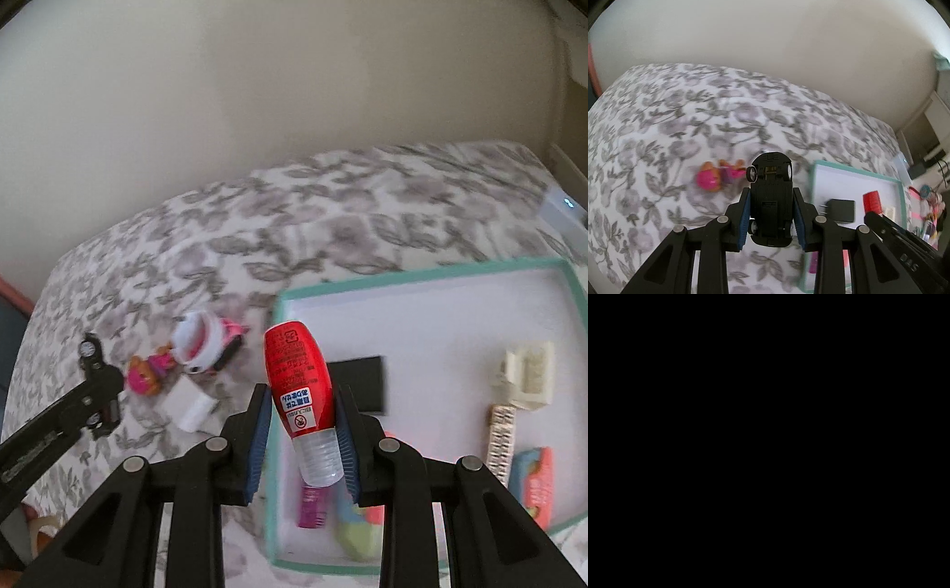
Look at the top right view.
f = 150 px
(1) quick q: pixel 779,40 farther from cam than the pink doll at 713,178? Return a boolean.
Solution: True
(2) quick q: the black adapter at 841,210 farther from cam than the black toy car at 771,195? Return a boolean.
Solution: True
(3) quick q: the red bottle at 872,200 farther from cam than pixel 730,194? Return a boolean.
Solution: False
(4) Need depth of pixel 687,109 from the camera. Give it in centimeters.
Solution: 30.4 centimeters.
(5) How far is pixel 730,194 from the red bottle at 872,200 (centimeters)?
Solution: Just about 20.6 centimeters.
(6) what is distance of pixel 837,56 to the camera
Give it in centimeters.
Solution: Pixel 837,56 sits about 36.8 centimeters away.
